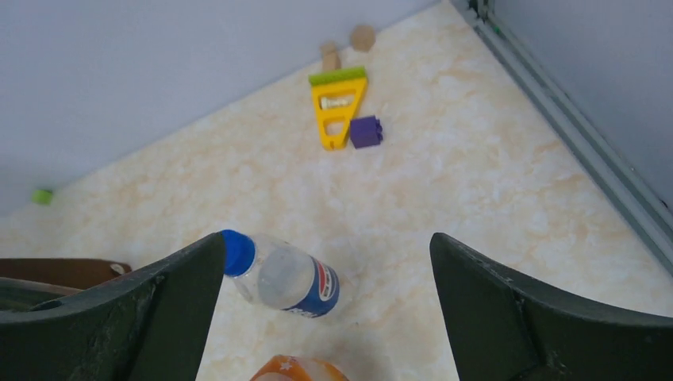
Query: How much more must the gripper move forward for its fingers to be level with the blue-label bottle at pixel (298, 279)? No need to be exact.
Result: 5 centimetres
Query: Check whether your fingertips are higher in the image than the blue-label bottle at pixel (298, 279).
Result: yes
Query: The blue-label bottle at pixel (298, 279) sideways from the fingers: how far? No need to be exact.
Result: 3 centimetres left
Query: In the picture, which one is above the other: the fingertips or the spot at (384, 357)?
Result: the fingertips
